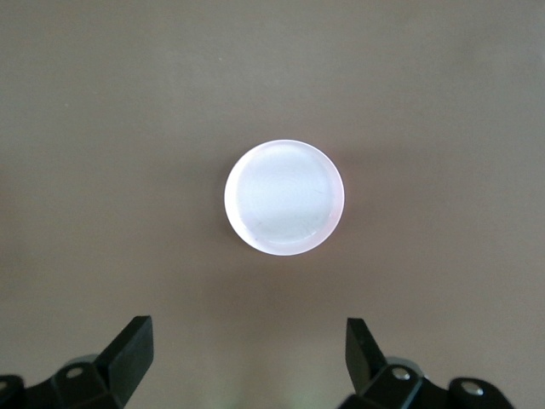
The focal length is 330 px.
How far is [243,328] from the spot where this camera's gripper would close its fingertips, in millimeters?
463

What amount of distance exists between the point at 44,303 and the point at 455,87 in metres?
0.769

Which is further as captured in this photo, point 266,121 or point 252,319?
point 252,319

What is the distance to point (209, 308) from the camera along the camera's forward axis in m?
0.584

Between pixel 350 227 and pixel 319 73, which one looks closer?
pixel 319 73

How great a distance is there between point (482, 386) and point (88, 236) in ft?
1.918

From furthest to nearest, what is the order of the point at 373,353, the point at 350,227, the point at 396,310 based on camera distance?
the point at 396,310
the point at 350,227
the point at 373,353

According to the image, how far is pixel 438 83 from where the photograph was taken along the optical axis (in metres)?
0.485

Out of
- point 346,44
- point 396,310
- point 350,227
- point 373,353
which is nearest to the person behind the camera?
point 373,353

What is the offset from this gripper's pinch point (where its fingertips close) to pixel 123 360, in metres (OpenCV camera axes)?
(-0.044, -0.004, -0.046)

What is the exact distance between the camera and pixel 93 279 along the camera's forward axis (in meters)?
0.569

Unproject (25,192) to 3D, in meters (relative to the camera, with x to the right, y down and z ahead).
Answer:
(-0.401, -0.022, 0.527)

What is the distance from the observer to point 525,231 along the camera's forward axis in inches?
21.51

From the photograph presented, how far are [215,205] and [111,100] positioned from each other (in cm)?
22.1

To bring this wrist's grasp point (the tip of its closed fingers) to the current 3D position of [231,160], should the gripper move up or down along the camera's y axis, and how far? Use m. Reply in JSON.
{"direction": "up", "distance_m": 0.130}

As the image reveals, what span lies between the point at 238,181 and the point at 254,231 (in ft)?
0.285

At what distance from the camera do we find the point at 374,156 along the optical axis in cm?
51.3

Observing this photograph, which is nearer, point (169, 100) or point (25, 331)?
point (169, 100)

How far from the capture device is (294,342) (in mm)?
603

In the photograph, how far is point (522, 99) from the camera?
0.491m

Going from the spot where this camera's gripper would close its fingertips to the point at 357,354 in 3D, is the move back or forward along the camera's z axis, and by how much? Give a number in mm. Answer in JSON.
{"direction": "back", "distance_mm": 31}

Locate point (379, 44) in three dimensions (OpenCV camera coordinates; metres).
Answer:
(0.151, -0.232, 0.471)

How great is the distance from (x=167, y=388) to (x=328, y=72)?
0.633 m

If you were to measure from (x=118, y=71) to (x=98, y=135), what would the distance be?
10.1 cm

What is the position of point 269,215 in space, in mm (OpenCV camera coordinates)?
(-8, 15, 535)

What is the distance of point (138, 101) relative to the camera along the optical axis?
491 mm

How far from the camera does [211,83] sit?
0.485 meters
